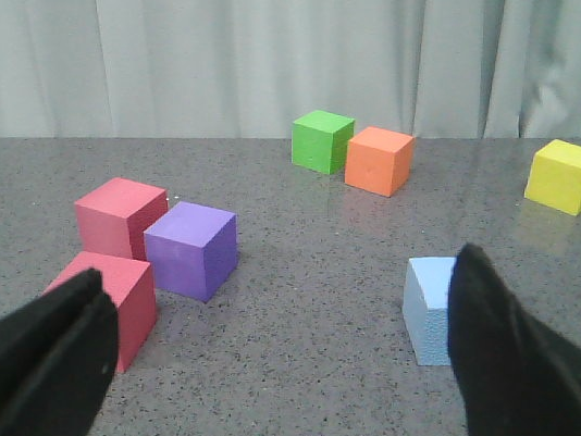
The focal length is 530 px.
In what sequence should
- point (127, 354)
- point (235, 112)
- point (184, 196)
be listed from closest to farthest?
point (127, 354) < point (184, 196) < point (235, 112)

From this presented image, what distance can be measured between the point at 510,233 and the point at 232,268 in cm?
30.5

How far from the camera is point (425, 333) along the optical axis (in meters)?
0.41

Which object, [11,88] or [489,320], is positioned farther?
[11,88]

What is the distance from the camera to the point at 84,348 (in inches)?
3.47

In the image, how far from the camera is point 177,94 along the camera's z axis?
762 millimetres

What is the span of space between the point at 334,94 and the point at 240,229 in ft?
0.96

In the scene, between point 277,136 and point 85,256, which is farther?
point 277,136

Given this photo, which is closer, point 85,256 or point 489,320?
point 489,320

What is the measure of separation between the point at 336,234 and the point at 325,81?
280 millimetres

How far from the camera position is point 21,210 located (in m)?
0.61

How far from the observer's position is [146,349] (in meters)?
0.43

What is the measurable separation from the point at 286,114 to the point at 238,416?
19.57 inches

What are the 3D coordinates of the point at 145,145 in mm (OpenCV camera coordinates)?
(-210, -106, 771)

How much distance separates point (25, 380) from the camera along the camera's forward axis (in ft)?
0.25

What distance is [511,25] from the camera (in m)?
0.71

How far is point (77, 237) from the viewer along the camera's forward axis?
56.7 cm

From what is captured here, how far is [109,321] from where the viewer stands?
0.318ft

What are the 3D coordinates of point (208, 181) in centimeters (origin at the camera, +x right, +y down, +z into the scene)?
(-10.5, -4.7, 68.0)

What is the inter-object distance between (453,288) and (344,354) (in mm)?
340

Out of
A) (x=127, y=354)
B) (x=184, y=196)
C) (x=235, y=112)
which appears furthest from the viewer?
(x=235, y=112)

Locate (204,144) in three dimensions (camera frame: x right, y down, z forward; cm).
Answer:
(-12.6, -10.8, 77.7)

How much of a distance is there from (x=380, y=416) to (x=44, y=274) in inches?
13.19
